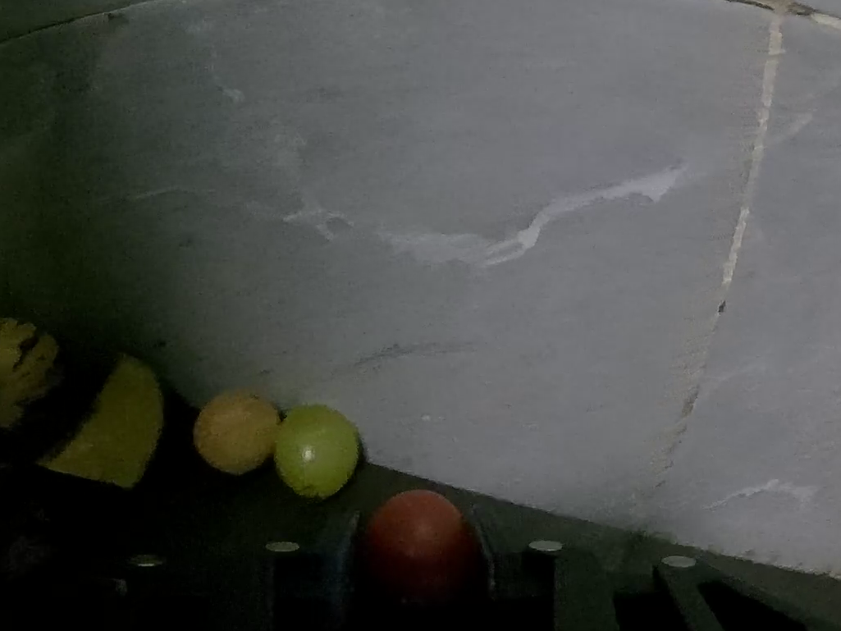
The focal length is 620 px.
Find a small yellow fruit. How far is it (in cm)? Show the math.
Pixel: (235, 430)
Edge pixels: (199, 413), (272, 450)
Size in the image = √((272 - 199)² + (450 - 413)²) = 82 px
True size ≈ 2.4 cm
Distance from the camera = focal length × true size / size in the image = 620 × 2.4 / 82 = 18.1 cm
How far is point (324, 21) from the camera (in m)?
0.107
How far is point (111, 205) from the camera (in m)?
0.165
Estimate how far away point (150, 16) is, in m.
0.117
